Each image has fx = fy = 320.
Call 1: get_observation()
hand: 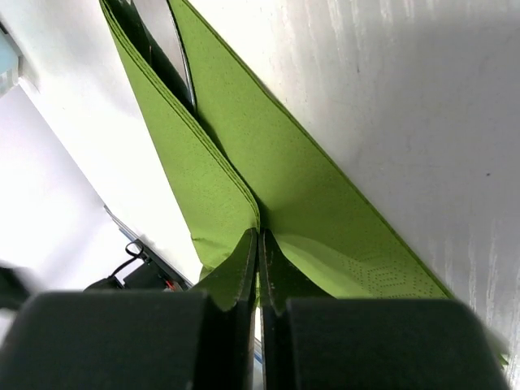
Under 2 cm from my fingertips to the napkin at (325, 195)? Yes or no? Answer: no
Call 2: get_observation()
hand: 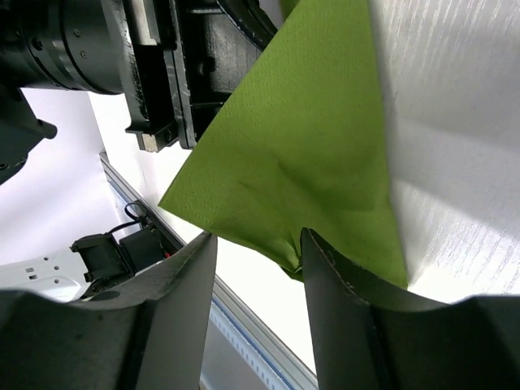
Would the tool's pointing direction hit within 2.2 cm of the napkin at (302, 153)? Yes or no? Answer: no
